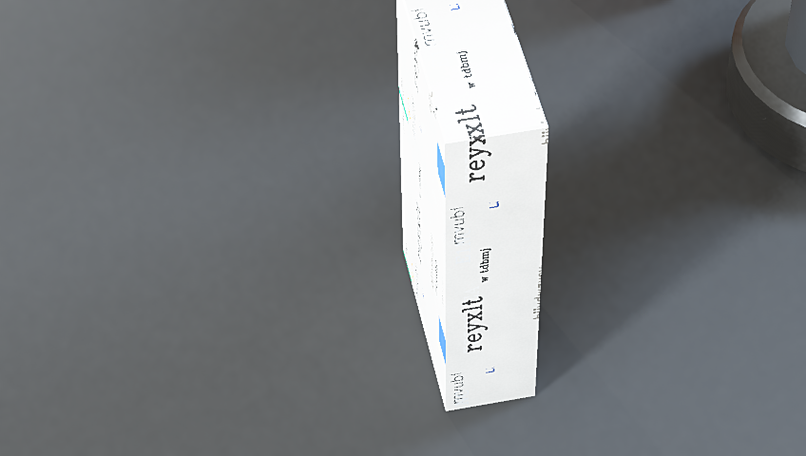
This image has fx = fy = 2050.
The box at (471, 195) sits 740 millimeters from the camera.
The spot at pixel (759, 451) is at a depth of 821 millimeters.
The image puts the spot at pixel (527, 370) at a depth of 826 millimeters.
Looking through the camera, the spot at pixel (796, 90) is about 905 millimeters away.
